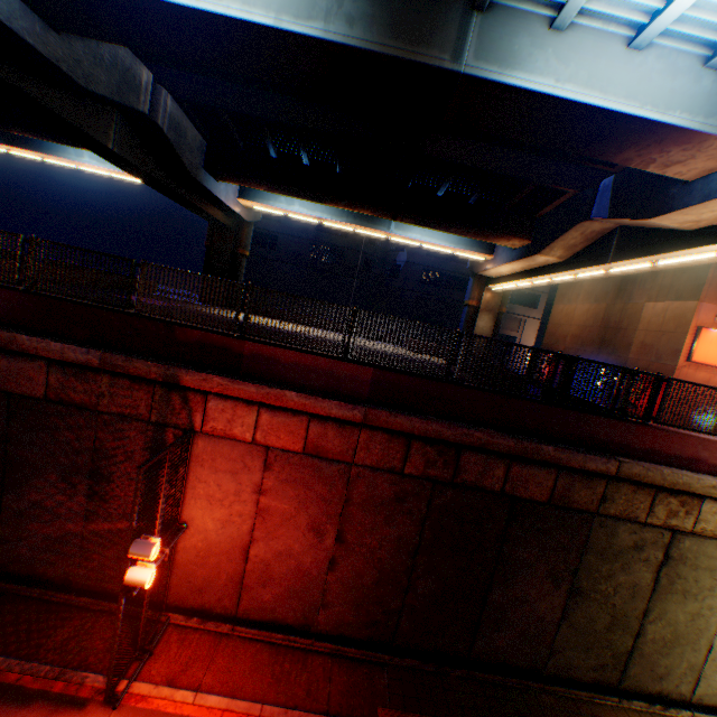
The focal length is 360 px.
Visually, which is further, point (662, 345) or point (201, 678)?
point (662, 345)

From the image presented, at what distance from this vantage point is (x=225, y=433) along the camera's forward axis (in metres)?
8.38

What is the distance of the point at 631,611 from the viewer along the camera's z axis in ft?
29.7

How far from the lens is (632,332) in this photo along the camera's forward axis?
63.8ft

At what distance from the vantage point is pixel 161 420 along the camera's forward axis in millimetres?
8320

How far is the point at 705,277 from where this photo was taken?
1599 centimetres

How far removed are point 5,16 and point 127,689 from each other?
1496 cm

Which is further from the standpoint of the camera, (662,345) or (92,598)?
(662,345)

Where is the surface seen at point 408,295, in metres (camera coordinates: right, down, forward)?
(5.61, -7.12, 40.31)

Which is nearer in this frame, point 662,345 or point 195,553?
point 195,553

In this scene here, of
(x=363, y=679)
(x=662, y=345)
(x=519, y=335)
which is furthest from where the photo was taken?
(x=519, y=335)

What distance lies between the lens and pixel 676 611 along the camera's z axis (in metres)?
9.09

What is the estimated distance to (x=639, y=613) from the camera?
907 centimetres

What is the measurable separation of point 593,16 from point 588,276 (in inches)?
482

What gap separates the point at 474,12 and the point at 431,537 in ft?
38.9

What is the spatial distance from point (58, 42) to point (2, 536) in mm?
12876

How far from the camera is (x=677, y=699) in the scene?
9.44 meters

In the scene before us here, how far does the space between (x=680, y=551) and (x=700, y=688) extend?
4011 mm

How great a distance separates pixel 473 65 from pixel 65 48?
1096cm

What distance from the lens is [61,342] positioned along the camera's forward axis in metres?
7.93

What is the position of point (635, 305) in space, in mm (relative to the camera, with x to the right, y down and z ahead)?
(15179, -2913, 19625)

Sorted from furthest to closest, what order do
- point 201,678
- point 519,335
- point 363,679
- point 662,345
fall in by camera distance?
point 519,335 → point 662,345 → point 363,679 → point 201,678

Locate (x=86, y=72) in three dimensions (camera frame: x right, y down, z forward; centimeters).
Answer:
(-808, -851, 1066)
